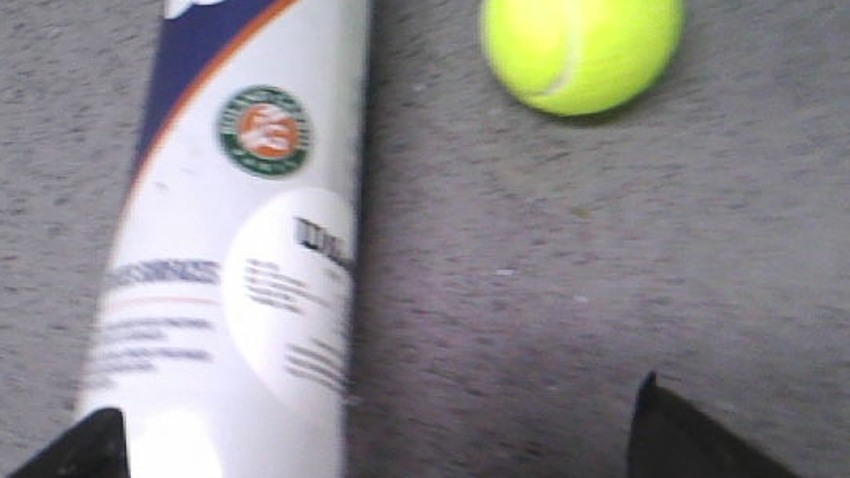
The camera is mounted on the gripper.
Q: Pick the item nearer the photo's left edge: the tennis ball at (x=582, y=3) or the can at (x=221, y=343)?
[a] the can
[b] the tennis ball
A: a
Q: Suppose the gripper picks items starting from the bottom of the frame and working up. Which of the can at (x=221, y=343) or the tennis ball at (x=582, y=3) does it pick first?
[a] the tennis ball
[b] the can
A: b
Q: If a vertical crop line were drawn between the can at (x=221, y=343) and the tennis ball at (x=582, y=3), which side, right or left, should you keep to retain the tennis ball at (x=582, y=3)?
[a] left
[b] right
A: b
